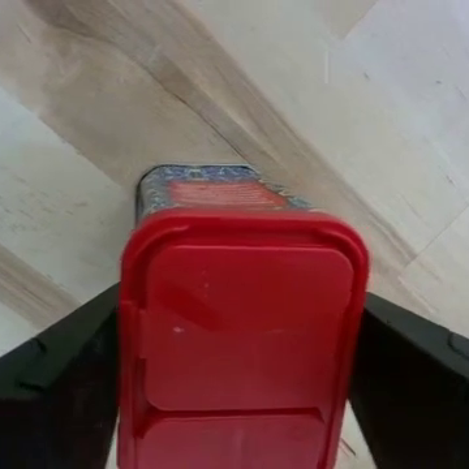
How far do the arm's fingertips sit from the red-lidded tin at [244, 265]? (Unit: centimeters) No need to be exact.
About 4 centimeters.
